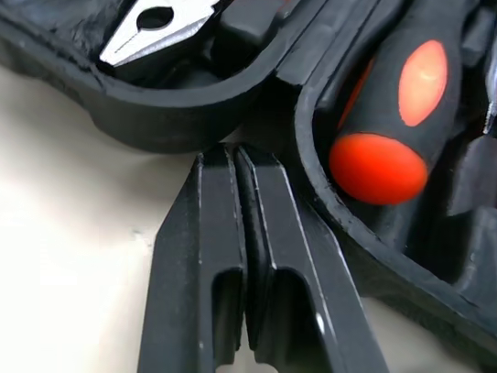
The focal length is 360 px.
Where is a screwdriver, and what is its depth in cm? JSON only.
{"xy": [395, 123], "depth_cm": 7.8}
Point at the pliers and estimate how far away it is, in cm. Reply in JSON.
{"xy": [180, 1], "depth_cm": 9.0}
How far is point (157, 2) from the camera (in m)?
0.089
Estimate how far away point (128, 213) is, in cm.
9.2
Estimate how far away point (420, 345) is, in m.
0.088
